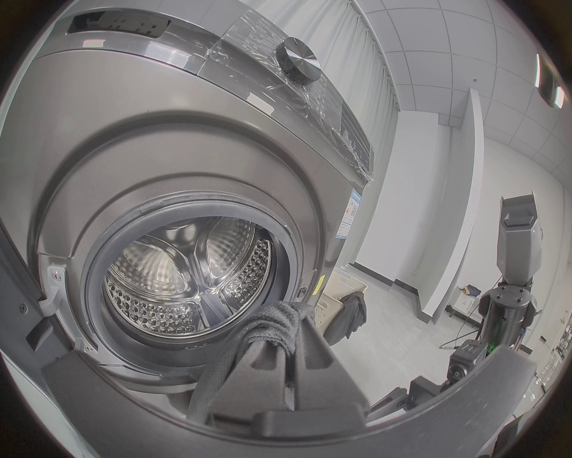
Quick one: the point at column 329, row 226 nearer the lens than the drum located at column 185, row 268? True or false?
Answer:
true
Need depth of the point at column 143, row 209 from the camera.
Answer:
10.2 centimetres
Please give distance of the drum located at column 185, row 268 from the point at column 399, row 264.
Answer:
255.2 centimetres
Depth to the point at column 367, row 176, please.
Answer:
32.3 centimetres
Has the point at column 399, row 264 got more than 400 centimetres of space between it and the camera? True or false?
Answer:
false
